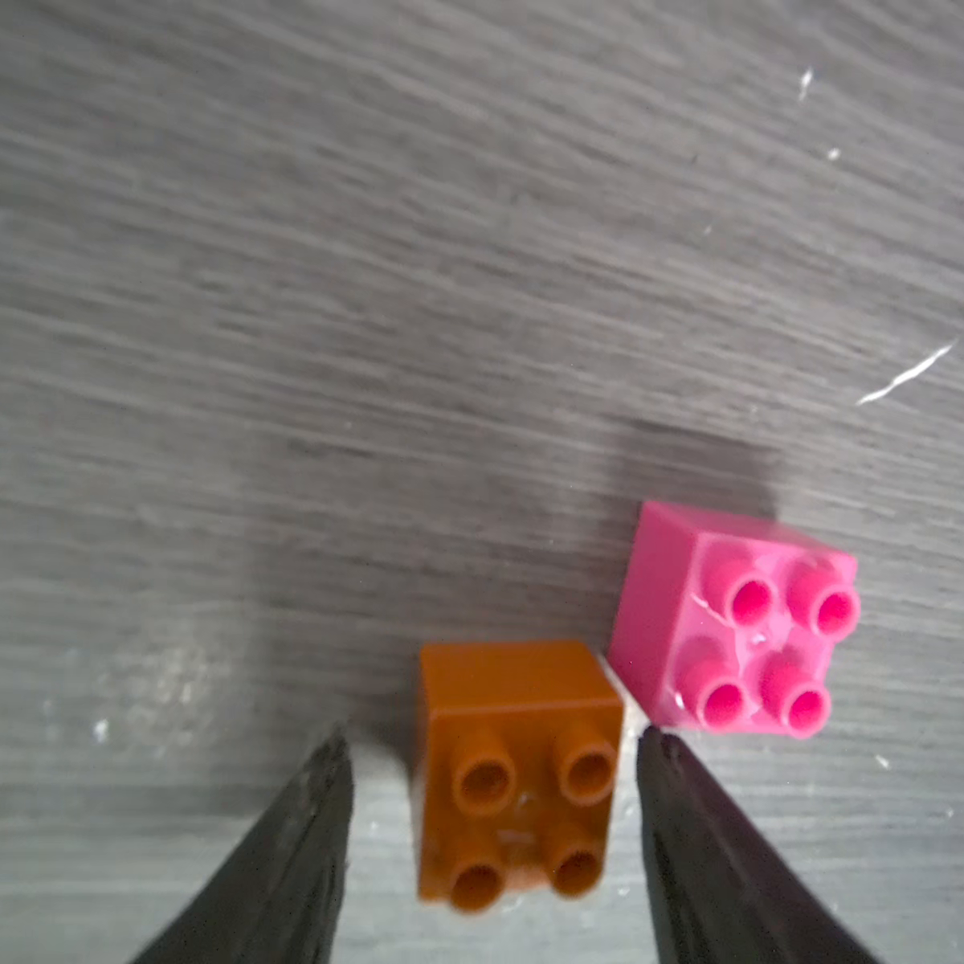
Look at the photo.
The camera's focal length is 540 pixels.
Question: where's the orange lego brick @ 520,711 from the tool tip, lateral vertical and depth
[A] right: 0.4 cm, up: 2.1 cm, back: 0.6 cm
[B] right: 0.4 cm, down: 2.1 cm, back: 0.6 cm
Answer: A

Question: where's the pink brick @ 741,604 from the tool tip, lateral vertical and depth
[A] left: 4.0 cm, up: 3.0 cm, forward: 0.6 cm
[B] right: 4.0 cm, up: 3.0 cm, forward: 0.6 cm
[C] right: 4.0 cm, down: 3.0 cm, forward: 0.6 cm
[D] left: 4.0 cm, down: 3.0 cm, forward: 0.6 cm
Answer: B

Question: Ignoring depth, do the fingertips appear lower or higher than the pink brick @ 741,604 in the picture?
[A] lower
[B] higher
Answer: A

